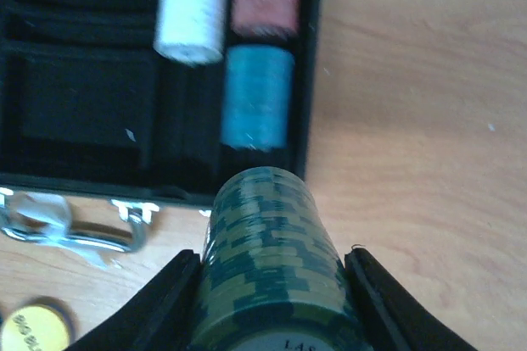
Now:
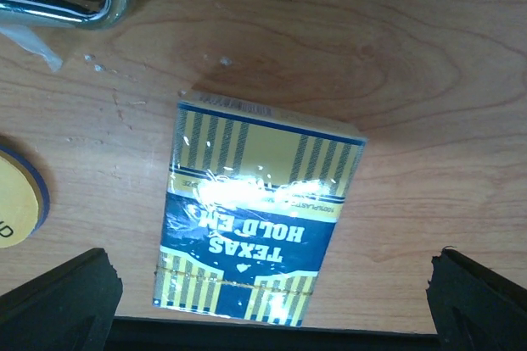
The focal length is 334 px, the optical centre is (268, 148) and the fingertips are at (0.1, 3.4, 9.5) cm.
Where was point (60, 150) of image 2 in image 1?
[87, 311]
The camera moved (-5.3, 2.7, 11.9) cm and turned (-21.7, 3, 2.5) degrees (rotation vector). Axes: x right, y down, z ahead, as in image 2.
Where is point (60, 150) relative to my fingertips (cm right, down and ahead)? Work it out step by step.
Same point in image 1: (87, 311)
Lens distortion: small, but there's too little parallax to triangulate reliably
Estimated depth ≈ 13.3 cm
Right of the camera = (x - centre x) · depth / focal length = (60 - 268) · 13.3 / 334 = -8.3 cm
Down from the camera = (y - centre y) · depth / focal length = (150 - 148) · 13.3 / 334 = 0.1 cm
Offset = (right, down, depth) - fingertips = (-8.3, 0.1, 13.3) - (0.1, 3.4, 9.5) = (-8.4, -3.3, 3.8) cm
Between the fingers? no
